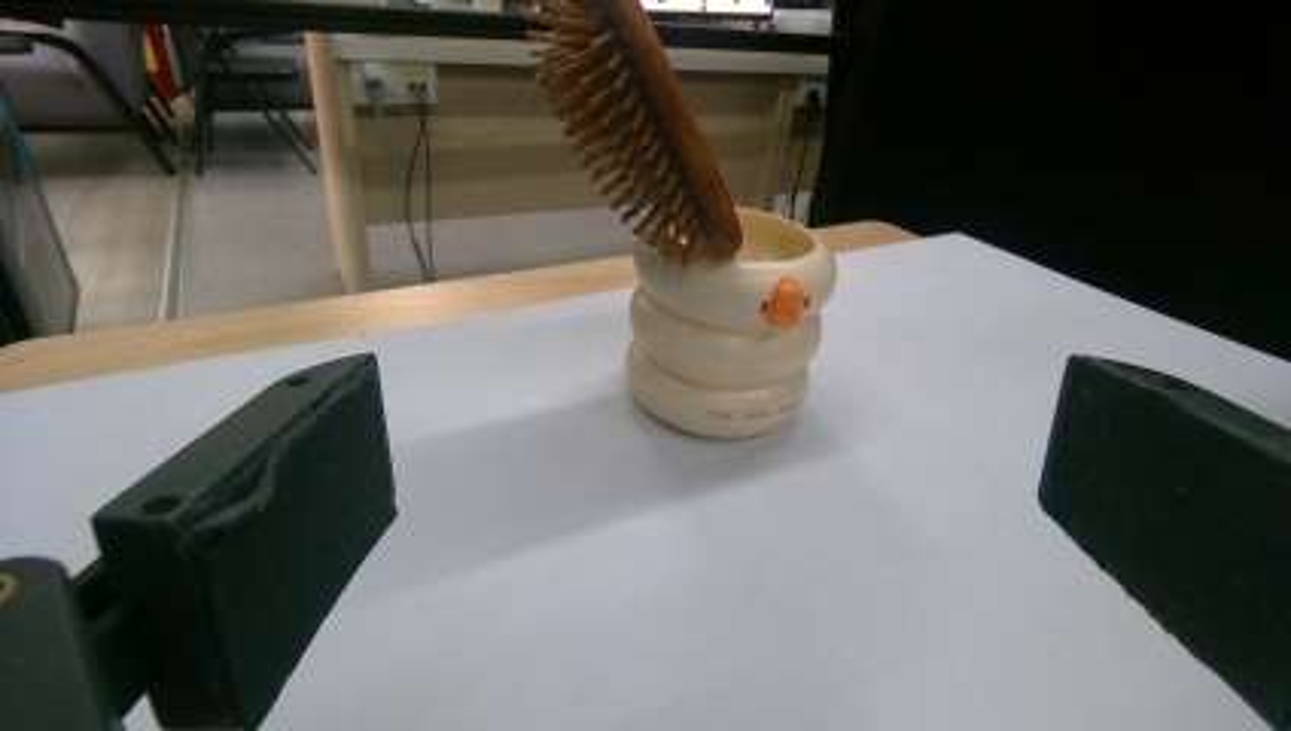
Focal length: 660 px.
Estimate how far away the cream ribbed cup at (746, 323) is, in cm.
33.5
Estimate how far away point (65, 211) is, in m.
2.38
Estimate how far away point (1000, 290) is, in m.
0.57
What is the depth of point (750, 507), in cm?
31.2
